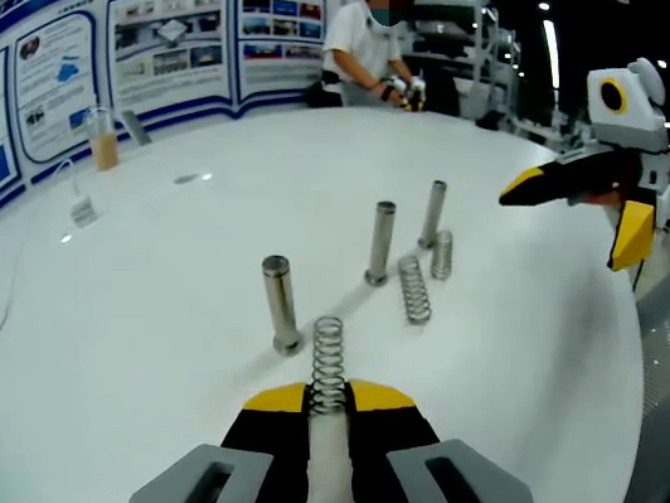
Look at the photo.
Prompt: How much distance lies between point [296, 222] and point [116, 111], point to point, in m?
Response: ~1.990 metres.

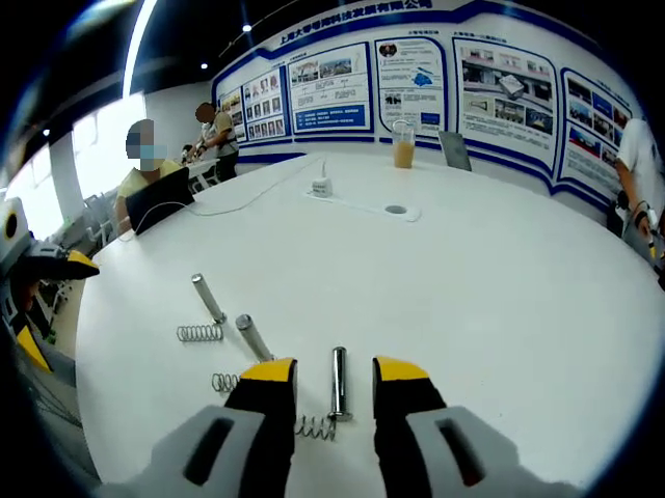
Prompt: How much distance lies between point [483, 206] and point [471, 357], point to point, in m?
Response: ~0.400 metres.

